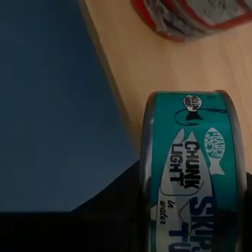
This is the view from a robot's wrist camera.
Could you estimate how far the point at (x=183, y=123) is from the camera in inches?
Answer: Approximately 3.1 inches.
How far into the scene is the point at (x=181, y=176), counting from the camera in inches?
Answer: Its depth is about 2.8 inches.
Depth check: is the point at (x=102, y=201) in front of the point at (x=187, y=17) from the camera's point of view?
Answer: Yes
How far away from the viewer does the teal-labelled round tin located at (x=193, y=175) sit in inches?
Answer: The depth is 2.8 inches.
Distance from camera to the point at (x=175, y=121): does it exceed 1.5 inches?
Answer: Yes
